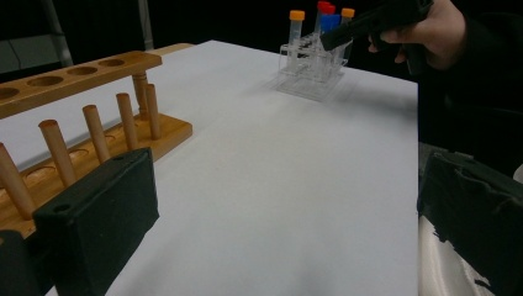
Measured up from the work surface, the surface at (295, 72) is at 3cm.
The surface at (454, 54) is 10cm above the work surface.
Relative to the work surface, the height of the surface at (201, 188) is 0cm.
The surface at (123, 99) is 7cm above the work surface.
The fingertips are 10cm off the work surface.
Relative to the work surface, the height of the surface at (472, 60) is 9cm.
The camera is 17cm above the work surface.
